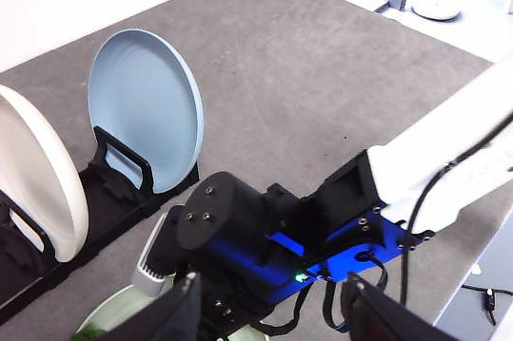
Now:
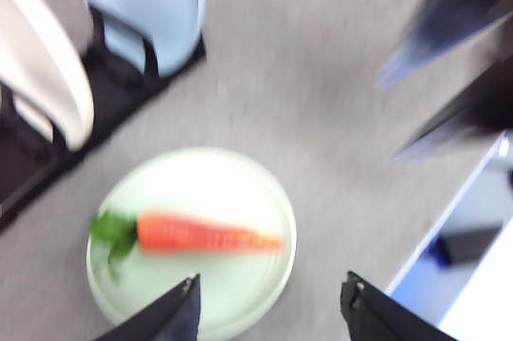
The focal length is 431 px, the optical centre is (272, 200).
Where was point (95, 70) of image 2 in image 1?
[93, 184]
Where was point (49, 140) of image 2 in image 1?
[40, 250]
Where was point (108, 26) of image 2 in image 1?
[111, 149]
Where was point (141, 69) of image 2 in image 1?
[137, 185]
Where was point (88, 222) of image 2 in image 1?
[65, 340]
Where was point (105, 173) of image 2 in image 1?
[88, 287]
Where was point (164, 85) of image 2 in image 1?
[157, 203]
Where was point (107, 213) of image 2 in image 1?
[85, 329]
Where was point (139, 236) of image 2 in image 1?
out of view
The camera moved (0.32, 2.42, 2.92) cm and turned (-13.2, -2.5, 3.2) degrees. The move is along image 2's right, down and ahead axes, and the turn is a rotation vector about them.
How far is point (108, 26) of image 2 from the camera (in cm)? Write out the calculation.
In image 1: (111, 149)
Lens distortion: small
With the camera's turn undone = (111, 149) rotated by (13.2, 2.5, -3.2) degrees = (119, 54)
Shift in y = 54 - 26 = 28 px
Pixels from centre = 54 - 200 = -146 px
Depth = (focal length * move down - pixels from centre * move ahead) / shift = (431 * 2.42 - (-146) * 2.92) / 28 = (1043.02 - (-426.32)) / 28 = 1469.34 / 28 = 52.5 cm
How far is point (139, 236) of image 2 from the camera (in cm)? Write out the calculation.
In image 1: out of view, so can't triangulate
Depth by eye ~ 43.5 cm
